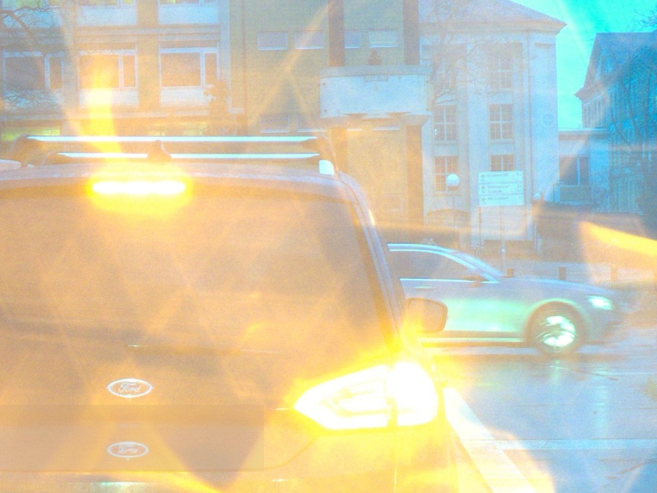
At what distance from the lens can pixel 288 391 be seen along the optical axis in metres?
4.74

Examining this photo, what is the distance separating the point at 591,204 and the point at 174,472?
8311 millimetres

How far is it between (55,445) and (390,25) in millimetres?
74401

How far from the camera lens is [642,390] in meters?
12.5

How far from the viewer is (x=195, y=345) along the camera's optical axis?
468cm

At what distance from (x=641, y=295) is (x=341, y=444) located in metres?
8.06

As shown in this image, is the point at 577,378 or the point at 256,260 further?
the point at 577,378

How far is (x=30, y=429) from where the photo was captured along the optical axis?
470 cm

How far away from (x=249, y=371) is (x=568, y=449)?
817 centimetres

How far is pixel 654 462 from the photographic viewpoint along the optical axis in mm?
12419

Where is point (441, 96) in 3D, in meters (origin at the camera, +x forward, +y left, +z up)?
(56.85, -3.60, 4.75)

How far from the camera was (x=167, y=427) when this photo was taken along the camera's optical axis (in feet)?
15.5

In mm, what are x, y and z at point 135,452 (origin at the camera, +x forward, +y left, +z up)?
(4738, 512, -545)

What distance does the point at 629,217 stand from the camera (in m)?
12.6

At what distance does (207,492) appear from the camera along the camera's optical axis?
4.72 metres

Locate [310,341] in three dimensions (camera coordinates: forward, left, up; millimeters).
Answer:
(4752, 49, -252)

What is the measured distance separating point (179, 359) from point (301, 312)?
346 millimetres

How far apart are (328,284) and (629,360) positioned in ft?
26.7

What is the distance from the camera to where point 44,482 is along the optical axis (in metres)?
4.69

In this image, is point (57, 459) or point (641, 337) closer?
point (57, 459)

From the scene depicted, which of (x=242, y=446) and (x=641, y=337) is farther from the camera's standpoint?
(x=641, y=337)
